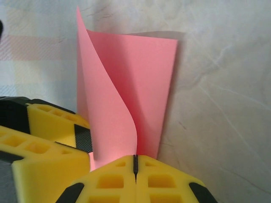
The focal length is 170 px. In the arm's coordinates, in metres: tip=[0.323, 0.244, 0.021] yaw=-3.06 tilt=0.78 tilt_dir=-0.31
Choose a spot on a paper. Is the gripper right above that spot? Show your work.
Paper: at (154, 76)
Where the gripper would land: (146, 158)
Error right in the image ≈ 0.006 m
Error up in the image ≈ 0.049 m
Image right, in the arm's axes = (cos(yaw), sin(yaw)) = (cos(-3.06), sin(-3.06)) = (-0.997, -0.082)
Image up, in the arm's axes = (-sin(yaw), cos(yaw)) = (0.082, -0.997)
Move = error right × image right + error up × image up = 0.006 × (-0.997, -0.082) + 0.049 × (0.082, -0.997) = (-0.002, -0.049) m
Goal = tip + move = (0.323, 0.244) + (-0.002, -0.049) = (0.321, 0.195) m
Distance to move = √((-0.002)² + (-0.049)²) = 0.049 m
Lined up (within 0.02 m)? 0.049 ≥ 0.02, so no
